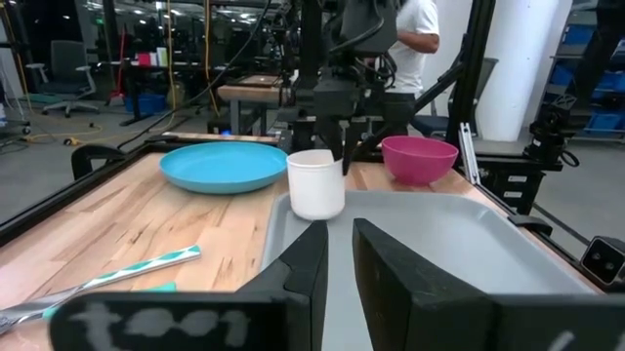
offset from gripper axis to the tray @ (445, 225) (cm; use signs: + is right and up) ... 19.3, -18.1
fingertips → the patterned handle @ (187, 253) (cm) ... 31.9
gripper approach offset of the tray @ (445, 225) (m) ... 0.342
